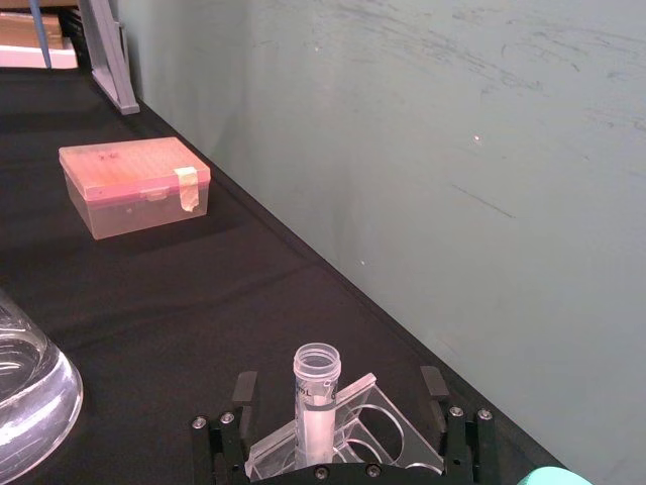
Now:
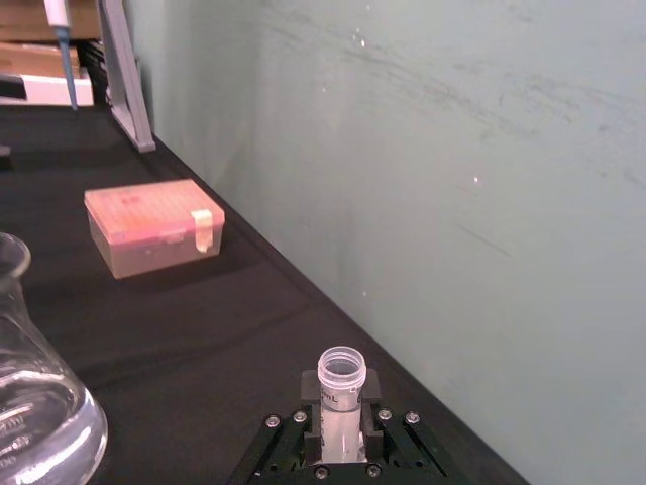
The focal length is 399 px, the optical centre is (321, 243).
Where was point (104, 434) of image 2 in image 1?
[79, 396]
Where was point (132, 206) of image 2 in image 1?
[110, 162]
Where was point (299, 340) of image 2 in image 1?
[291, 299]
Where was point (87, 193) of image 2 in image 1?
[62, 150]
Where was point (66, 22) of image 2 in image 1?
out of view
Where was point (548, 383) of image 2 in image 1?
[550, 346]
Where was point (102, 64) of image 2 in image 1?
[83, 30]
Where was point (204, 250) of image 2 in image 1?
[190, 210]
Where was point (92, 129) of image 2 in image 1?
[71, 92]
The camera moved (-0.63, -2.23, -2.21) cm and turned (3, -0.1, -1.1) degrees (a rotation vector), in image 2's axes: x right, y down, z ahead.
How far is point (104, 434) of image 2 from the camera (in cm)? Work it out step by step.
Same point in image 1: (79, 396)
Lens distortion: small
Corrected for the turn = (79, 396) rotated by (-3, 0.1, 1.1) degrees = (72, 415)
Shift in x = 72 - 104 = -32 px
Pixels from centre = 72 - 321 = -249 px
Depth = (focal length * move right - pixels from centre * move ahead) / shift = (399 * (-0.63) - (-249) * (-2.21)) / (-32) = (-251.37 - 550.29) / (-32) = -801.66 / (-32) = 25.1 cm
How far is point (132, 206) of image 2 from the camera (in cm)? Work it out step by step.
Same point in image 1: (110, 162)
Lens distortion: small
Corrected for the turn = (110, 162) rotated by (-3, 0.1, 1.1) degrees = (114, 180)
Shift in y = 180 - 206 = -26 px
Pixels from centre = 180 - 243 = -63 px
Depth = (focal length * move down - pixels from centre * move ahead) / shift = (399 * (-2.23) - (-63) * (-2.21)) / (-26) = (-889.77 - 139.23) / (-26) = -1029 / (-26) = 39.6 cm
